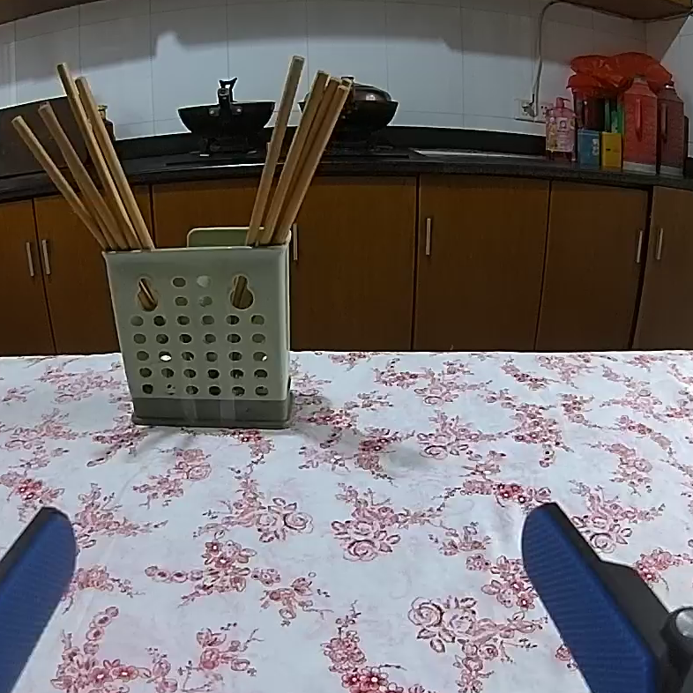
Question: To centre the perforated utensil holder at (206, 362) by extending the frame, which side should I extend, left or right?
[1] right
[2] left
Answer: 2

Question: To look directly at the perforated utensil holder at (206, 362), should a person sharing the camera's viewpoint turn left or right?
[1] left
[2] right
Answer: 1

